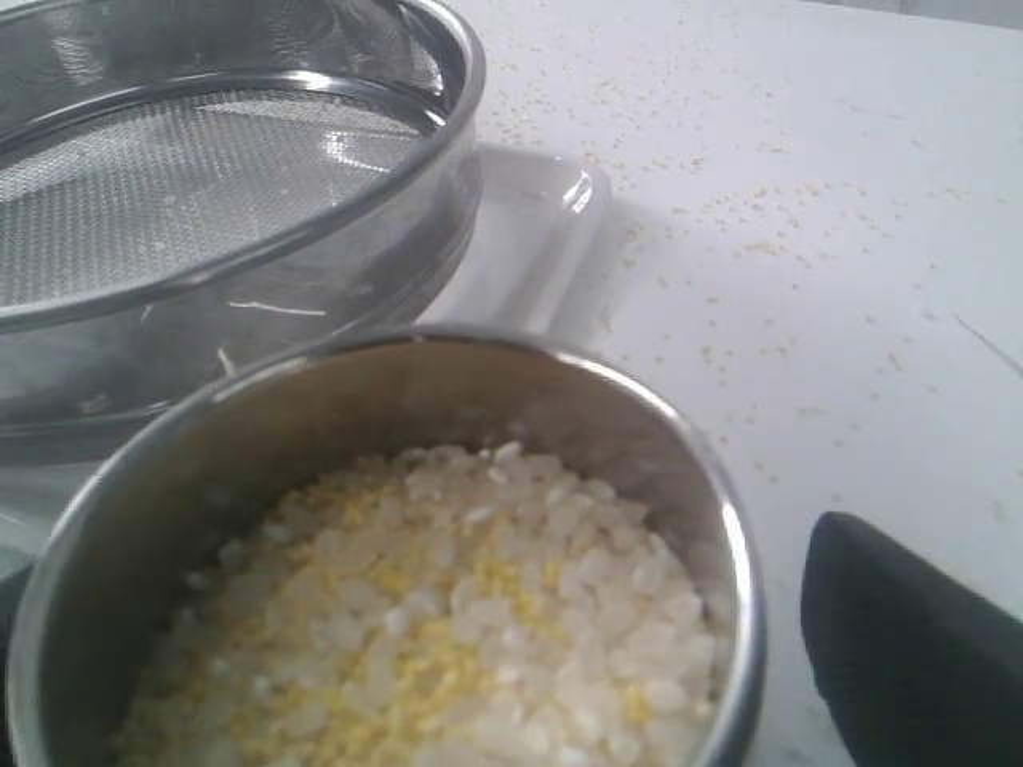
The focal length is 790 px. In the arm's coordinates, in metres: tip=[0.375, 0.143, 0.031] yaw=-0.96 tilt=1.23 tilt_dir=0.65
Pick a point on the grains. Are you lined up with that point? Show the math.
Grains: pixel (462, 608)
Where the gripper would land if it went straight down: (505, 559)
Gap right in the picture ≈ -0.003 m
Gap up in the picture ≈ -0.021 m
Picture right, in the arm's axes = (cos(yaw), sin(yaw)) = (cos(-0.96), sin(-0.96)) = (0.574, -0.819)
Picture up, in the arm's axes = (-sin(yaw), cos(yaw)) = (0.819, 0.574)
Move = gap right × picture right + gap up × picture up = -0.003 × (0.574, -0.819) + (-0.021) × (0.819, 0.574) = (-0.019, -0.010) m
New position = tip + move = (0.375, 0.143) + (-0.019, -0.010) = (0.356, 0.133) m
Length of the move = √((-0.019)² + (-0.010)²) = 0.021 m
Lined up (within 0.02 m)? 0.021 ≥ 0.02, so no
